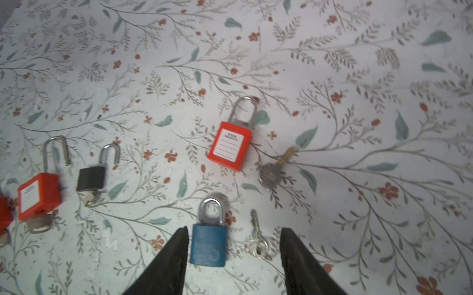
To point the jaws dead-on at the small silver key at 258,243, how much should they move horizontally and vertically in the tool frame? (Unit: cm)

2.6 cm right, then 7.8 cm down

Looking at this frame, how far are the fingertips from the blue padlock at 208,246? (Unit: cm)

approx 9.2 cm

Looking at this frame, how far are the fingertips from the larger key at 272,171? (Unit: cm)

approx 10.1 cm

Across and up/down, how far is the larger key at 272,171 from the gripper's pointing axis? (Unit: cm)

4.4 cm right, then 2.2 cm down

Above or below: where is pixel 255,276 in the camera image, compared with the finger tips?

below

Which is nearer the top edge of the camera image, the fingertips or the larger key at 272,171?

the larger key at 272,171

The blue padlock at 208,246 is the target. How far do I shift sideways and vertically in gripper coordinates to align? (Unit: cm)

2.5 cm left, then 7.7 cm down

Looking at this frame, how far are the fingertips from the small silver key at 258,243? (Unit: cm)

approx 9.5 cm

